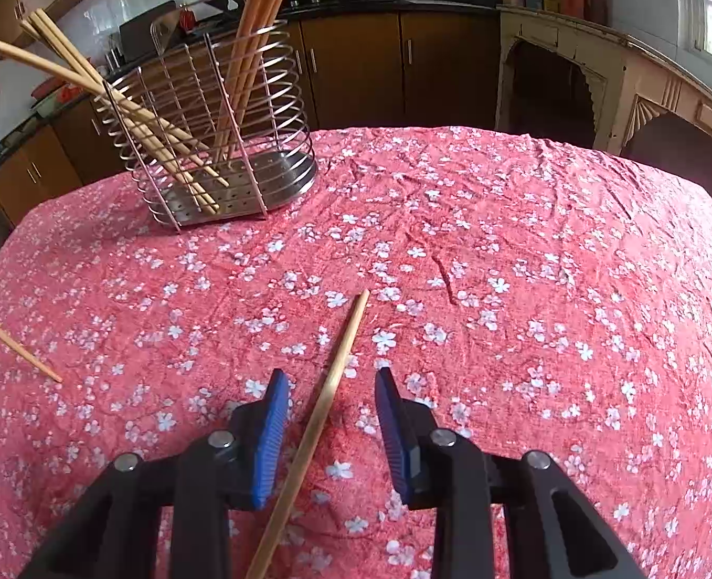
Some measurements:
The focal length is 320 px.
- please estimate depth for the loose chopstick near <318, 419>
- approximately 13.0 centimetres
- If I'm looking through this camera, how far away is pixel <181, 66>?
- approximately 97.9 centimetres
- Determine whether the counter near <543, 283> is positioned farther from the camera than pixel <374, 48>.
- no
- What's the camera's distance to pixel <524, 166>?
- approximately 25.9 centimetres
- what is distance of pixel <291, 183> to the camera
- approximately 21.6 centimetres
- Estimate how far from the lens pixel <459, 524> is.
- approximately 4.9 centimetres
